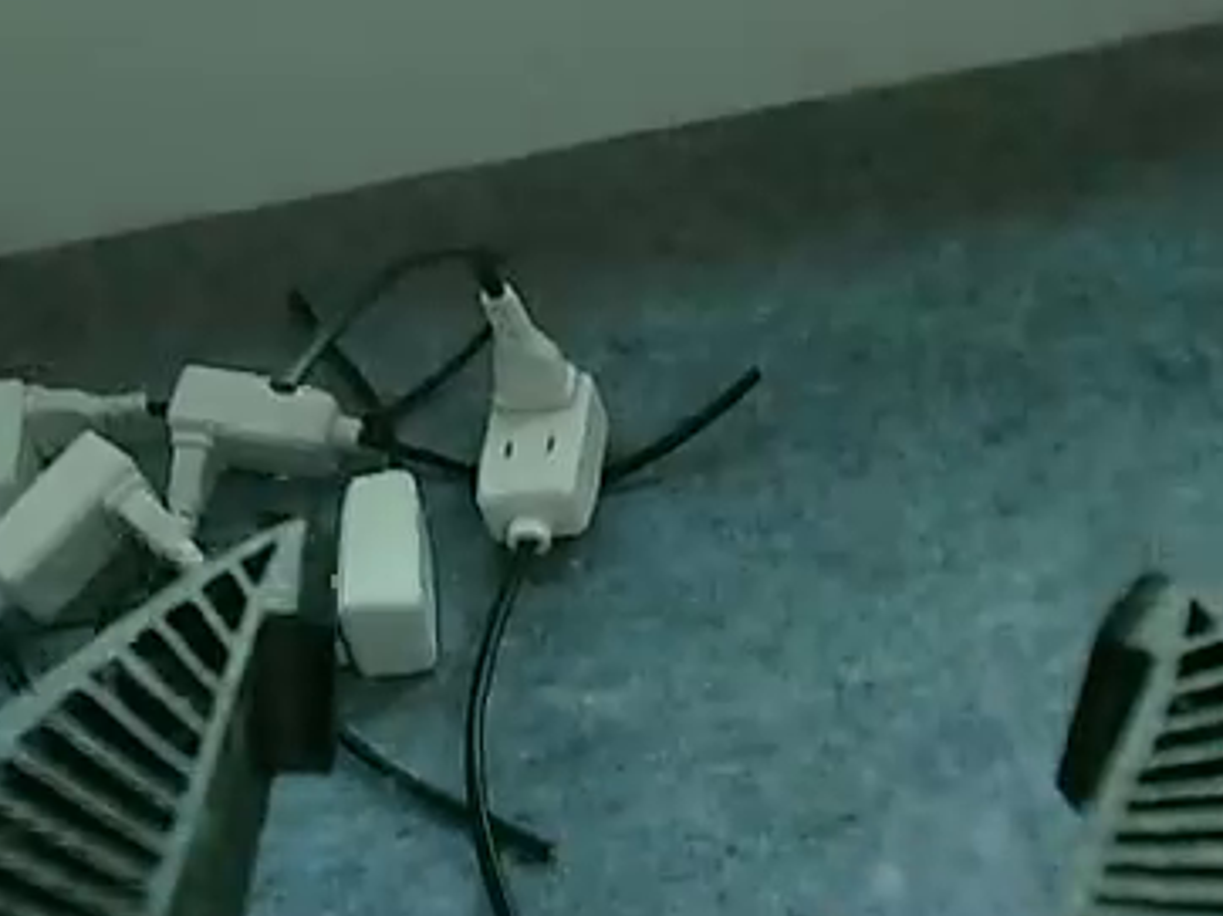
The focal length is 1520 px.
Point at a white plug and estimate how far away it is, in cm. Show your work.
Location: (92, 498)
Opposite edges: (24, 614), (150, 487)
Apparent size = sqrt((150 - 24)^2 + (614 - 487)^2) = 179 px
Actual size: about 4.7 cm
Depth = focal length * actual size / apparent size = 1520 * 4.7 / 179 = 39.9 cm
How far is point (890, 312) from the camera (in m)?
0.455
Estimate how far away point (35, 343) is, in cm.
53.7
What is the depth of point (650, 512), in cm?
40.8
